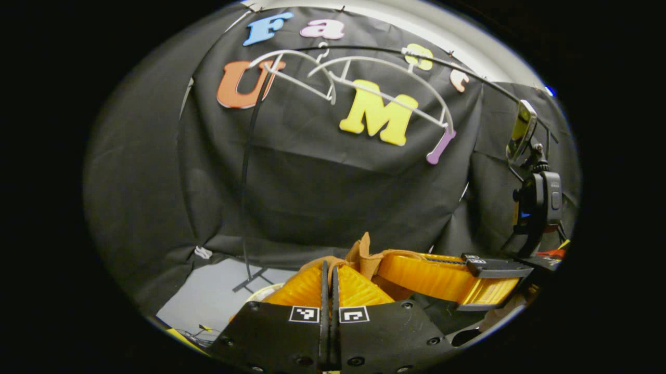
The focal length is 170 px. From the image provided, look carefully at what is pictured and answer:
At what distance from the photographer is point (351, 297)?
0.081m

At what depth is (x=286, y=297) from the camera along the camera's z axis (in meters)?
0.080

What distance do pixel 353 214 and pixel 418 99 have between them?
30.11 inches

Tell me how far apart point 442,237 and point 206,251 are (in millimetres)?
1644

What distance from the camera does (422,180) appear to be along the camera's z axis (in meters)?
0.836

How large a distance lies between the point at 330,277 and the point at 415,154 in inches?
32.58

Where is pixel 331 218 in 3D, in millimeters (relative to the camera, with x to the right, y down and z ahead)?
(-6, 163, 852)

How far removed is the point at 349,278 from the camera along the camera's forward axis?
10.8 cm

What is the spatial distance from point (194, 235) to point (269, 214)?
0.590m

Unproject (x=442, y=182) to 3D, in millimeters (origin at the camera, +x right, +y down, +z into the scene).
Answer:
(652, -59, 836)

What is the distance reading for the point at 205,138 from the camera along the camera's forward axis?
58.0 cm

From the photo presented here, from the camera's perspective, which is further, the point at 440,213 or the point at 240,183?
the point at 440,213

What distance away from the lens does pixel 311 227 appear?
861 mm

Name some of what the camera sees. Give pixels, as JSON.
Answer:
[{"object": "grey floor", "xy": [218, 296]}, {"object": "tan-brown garment", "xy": [364, 249]}]

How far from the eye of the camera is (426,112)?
2.171 ft

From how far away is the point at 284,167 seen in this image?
706mm

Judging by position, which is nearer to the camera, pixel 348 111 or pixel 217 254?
pixel 348 111
